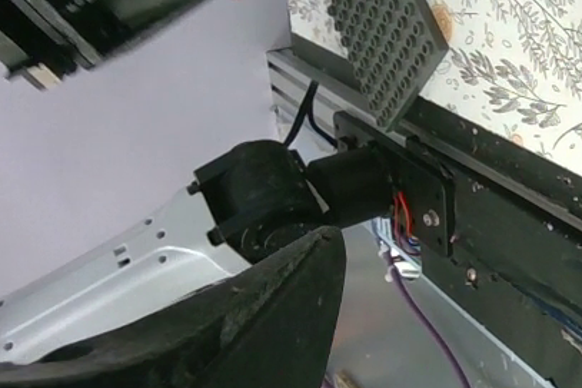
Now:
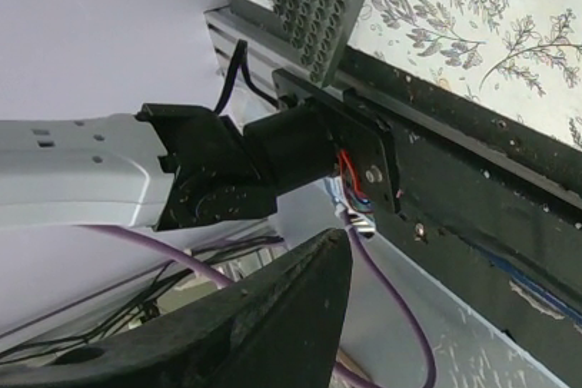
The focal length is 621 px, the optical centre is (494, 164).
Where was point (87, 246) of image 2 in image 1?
hidden
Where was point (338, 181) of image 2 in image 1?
[386, 222]
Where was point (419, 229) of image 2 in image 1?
[471, 274]
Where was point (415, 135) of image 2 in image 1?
[478, 184]
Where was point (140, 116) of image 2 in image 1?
moved
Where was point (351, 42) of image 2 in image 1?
[423, 93]
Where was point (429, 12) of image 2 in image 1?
[511, 73]
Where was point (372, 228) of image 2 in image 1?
[417, 270]
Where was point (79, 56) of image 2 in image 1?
[148, 83]
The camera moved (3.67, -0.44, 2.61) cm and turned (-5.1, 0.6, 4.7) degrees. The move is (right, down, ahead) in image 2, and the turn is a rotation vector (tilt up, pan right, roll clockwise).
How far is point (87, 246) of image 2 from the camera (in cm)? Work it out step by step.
Same point in image 1: hidden, so can't triangulate
Depth by eye ≈ 71.7 cm
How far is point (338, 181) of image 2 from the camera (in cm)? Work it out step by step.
Same point in image 1: (386, 222)
Lens distortion: small
Without the rotation = (386, 222) rotated by (5.1, -0.6, -4.7) degrees = (383, 176)
Disparity in x = 383 - 338 = 45 px
Pixels from centre = 383 - 494 = -111 px
Depth = (focal length * move right - pixels from centre * move ahead) / disparity = (621 * 3.67 - (-111) * 2.61) / 45 = (2279.07 - (-289.71)) / 45 = 2568.78 / 45 = 57.1 cm
